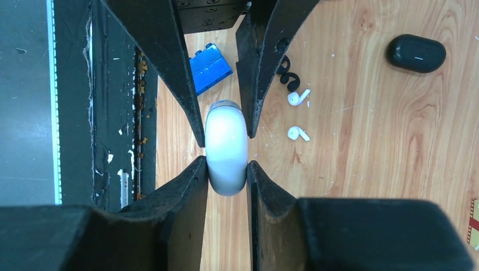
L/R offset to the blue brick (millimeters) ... left 28
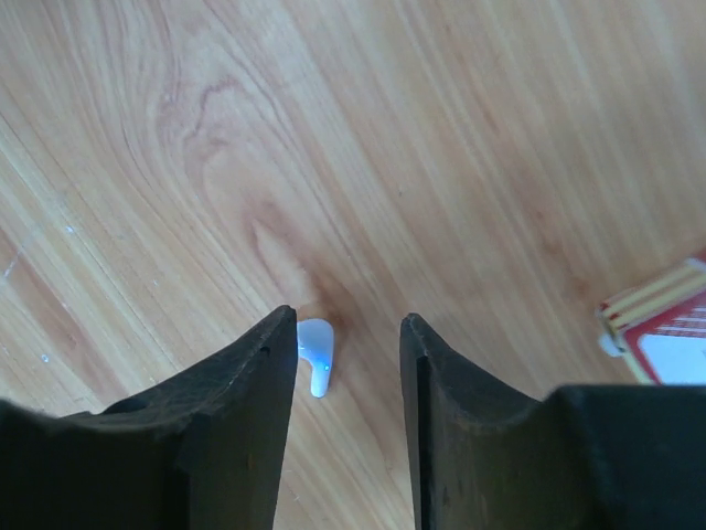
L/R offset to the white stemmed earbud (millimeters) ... left 12
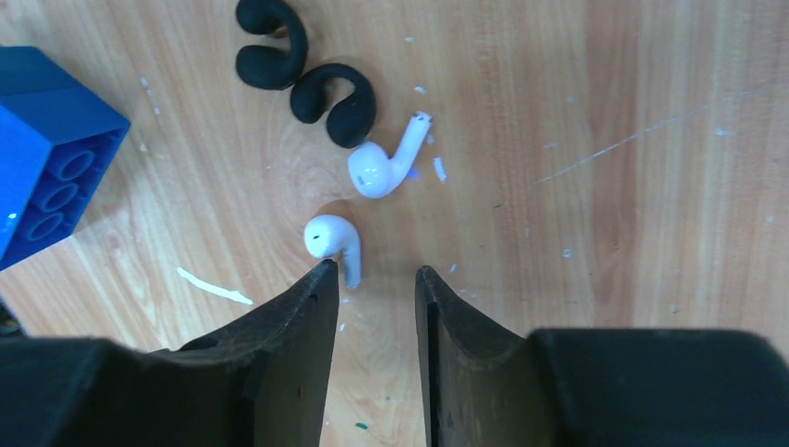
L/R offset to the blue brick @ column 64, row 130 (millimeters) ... left 92
